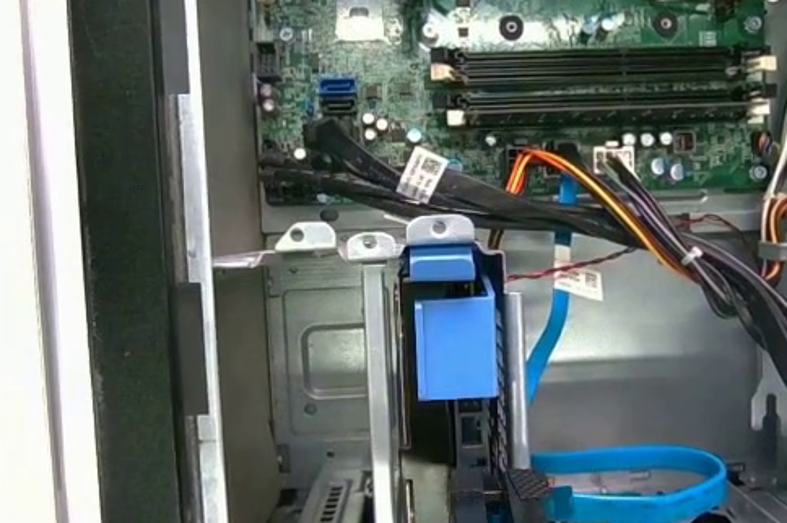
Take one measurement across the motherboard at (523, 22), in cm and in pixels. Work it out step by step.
Actual size: about 24.6 cm
Edges: (252, 22), (763, 22)
Apparent size = 763 - 252 = 511 px
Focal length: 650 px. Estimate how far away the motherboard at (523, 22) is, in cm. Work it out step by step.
Distance = focal length * actual size / apparent size = 650 * 24.6 / 511 = 31.3 cm
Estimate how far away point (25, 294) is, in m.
0.318
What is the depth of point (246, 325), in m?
0.278
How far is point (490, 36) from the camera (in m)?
0.308
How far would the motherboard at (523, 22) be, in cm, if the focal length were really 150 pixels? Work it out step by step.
Distance = focal length * actual size / apparent size = 150 * 24.6 / 511 = 7.2 cm
